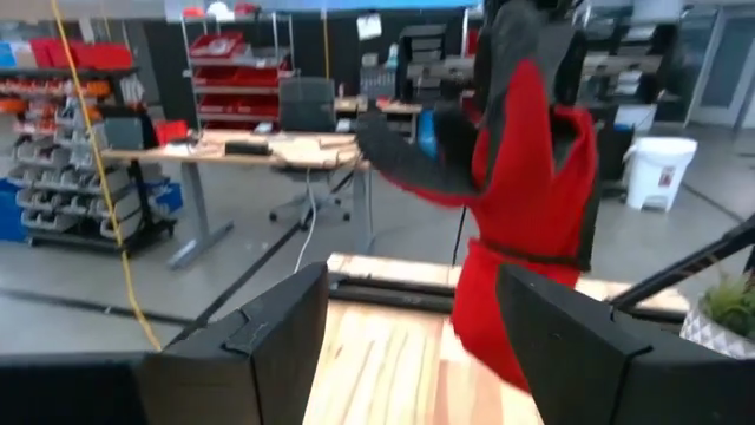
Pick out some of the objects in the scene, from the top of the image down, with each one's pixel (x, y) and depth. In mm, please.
red storage bin: [230, 40], 4765 mm
red storage bin: [106, 56], 2299 mm
metal shelving rack: [271, 57], 4922 mm
red storage bin: [204, 76], 4864 mm
red storage bin: [266, 77], 4766 mm
black office chair: [306, 103], 3262 mm
red storage bin: [212, 103], 4961 mm
red storage bin: [267, 106], 4858 mm
wooden desk: [315, 151], 2234 mm
white bucket: [658, 167], 3298 mm
metal shelving rack: [60, 196], 2610 mm
blue plastic bin: [11, 228], 2807 mm
potted green plant: [722, 321], 503 mm
wooden desk: [378, 365], 602 mm

